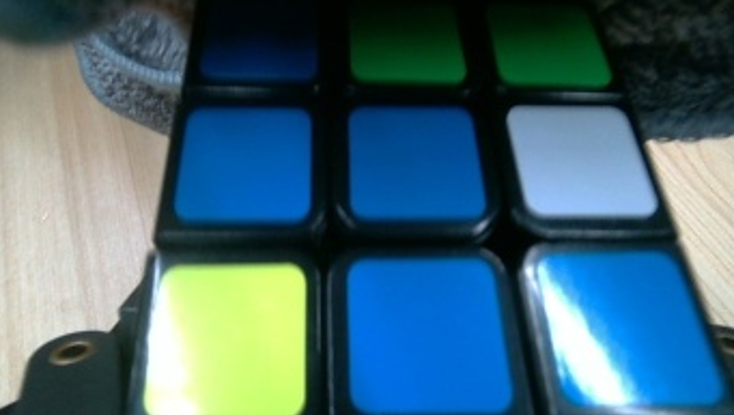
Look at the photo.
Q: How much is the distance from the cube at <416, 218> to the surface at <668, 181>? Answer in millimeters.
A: ~189 mm
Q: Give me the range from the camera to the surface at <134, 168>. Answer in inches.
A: ~7.7 in
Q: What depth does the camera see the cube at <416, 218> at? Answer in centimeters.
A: ~6.6 cm
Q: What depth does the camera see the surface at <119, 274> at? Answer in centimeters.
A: ~17.1 cm
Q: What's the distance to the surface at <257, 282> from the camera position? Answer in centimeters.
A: ~6.0 cm
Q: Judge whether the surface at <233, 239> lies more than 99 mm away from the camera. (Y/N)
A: N
